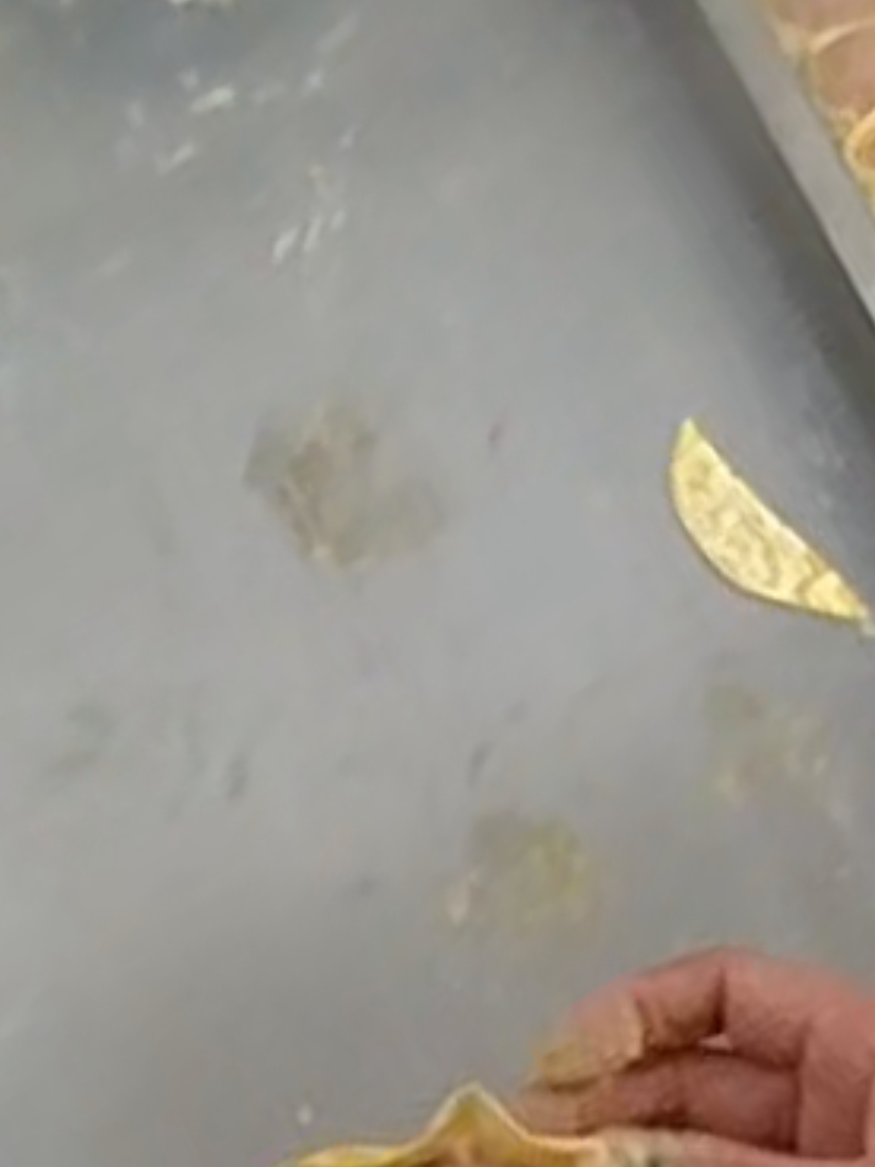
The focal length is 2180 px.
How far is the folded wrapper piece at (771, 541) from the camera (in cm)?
54.4
